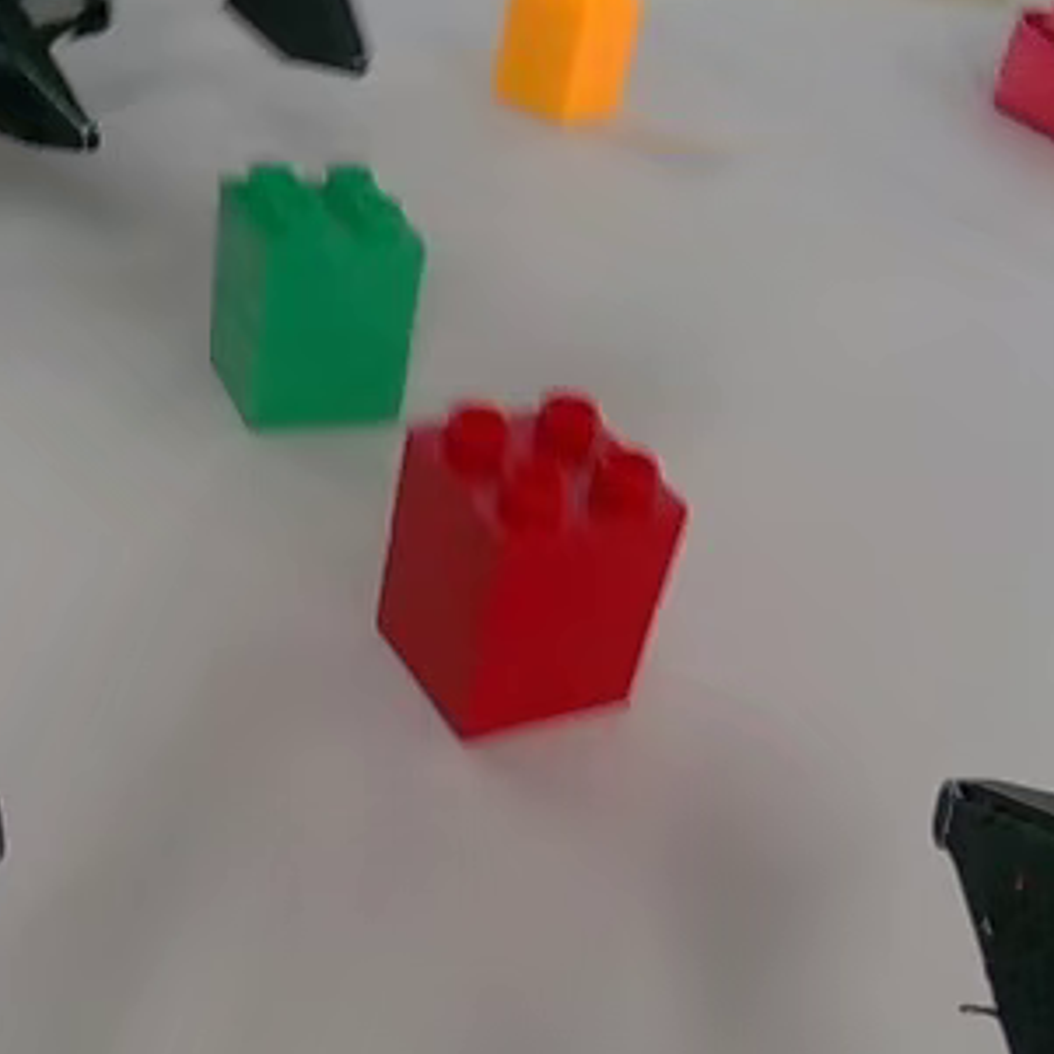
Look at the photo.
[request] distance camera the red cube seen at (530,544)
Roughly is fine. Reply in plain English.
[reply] Its depth is about 19 centimeters.
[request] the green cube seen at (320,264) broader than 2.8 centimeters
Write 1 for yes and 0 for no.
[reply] 1
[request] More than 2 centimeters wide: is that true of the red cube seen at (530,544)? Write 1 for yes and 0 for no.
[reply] 1
